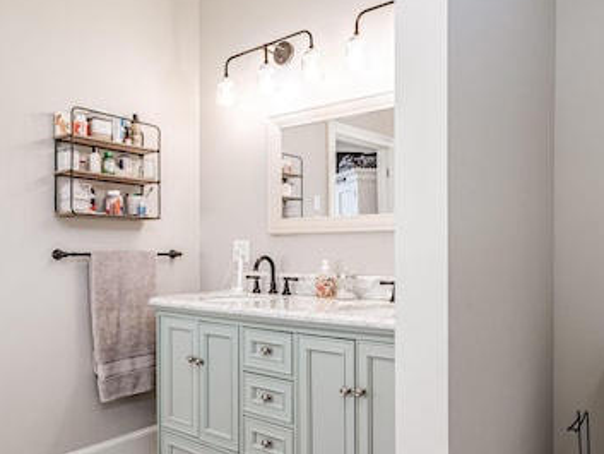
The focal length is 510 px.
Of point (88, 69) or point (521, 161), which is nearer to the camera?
point (521, 161)

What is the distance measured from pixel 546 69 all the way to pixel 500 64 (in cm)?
49

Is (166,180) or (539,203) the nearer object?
(539,203)

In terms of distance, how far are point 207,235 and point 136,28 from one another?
1.14 m

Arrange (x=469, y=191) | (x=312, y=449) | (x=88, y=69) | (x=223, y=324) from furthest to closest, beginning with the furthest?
(x=88, y=69) > (x=223, y=324) > (x=312, y=449) > (x=469, y=191)

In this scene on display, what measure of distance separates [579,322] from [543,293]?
8.4 inches

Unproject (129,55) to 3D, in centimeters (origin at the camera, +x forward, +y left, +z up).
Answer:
(273, 87, 87)

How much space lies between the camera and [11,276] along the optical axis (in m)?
2.28

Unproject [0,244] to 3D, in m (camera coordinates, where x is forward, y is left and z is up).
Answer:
(2.25, 1.25, -0.08)

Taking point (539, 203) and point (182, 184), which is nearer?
point (539, 203)

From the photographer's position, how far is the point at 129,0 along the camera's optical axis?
2742 mm

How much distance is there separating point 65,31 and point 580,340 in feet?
8.39

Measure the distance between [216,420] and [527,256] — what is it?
139 cm

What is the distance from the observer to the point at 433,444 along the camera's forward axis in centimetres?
109

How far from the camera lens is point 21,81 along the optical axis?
2.34 m

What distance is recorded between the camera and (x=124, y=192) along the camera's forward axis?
268cm

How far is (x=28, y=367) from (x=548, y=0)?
100 inches

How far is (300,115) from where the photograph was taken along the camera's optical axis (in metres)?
2.53

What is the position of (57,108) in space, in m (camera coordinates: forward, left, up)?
(2.45, 1.10, 0.53)

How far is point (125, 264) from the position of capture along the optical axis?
8.44 feet

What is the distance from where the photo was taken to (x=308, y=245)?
2496 millimetres

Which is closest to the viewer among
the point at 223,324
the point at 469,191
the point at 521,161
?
the point at 469,191

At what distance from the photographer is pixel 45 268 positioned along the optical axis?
2.40 meters
